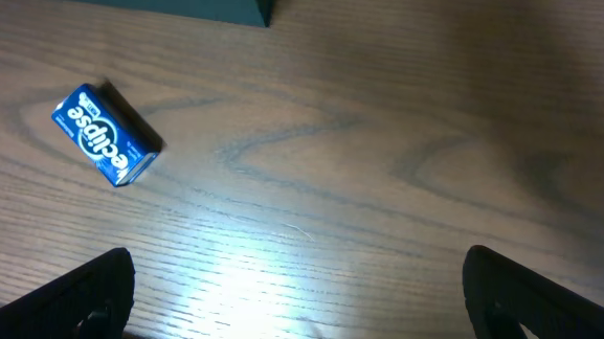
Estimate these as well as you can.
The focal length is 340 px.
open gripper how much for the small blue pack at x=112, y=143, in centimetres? 3.7 cm
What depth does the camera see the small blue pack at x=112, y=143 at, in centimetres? 25.1 cm
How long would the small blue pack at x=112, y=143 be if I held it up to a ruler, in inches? 3.1 in
